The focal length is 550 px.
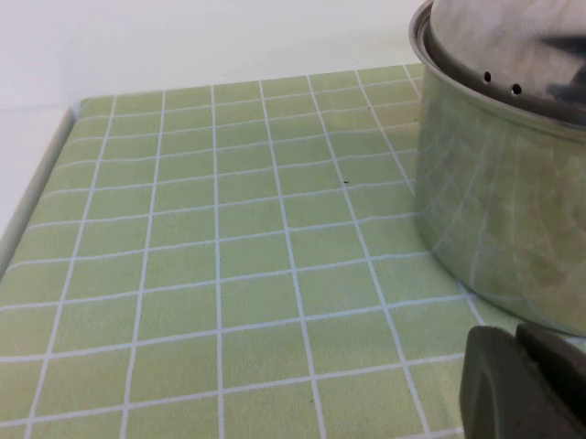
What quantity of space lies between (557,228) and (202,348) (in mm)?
199

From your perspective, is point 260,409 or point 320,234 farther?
point 320,234

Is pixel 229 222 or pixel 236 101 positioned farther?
pixel 236 101

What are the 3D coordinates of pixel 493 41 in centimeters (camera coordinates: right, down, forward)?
(9.4, -8.6, 25.8)

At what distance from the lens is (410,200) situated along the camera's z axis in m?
0.410

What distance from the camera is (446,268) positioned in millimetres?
349

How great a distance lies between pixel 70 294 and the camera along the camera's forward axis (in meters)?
0.365

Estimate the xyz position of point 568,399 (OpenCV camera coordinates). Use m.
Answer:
(0.044, 0.027, 0.087)

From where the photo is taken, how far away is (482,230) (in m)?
0.300

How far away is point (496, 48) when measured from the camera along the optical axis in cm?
25.6

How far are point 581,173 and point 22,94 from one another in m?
0.535

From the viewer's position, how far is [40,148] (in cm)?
51.0

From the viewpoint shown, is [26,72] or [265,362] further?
[26,72]

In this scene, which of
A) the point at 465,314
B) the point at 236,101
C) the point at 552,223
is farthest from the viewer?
the point at 236,101

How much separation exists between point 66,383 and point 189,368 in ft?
0.226

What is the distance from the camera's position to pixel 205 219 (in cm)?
41.4

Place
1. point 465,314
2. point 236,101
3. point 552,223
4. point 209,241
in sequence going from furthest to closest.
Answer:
point 236,101 > point 209,241 > point 465,314 > point 552,223

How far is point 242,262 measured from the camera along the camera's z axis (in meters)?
0.374

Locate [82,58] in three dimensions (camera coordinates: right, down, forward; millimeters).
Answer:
(-206, -168, 556)

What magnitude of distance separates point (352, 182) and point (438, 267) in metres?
0.110

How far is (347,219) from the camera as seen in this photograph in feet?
1.309

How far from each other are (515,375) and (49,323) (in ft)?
1.047

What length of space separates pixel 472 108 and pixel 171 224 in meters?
0.235
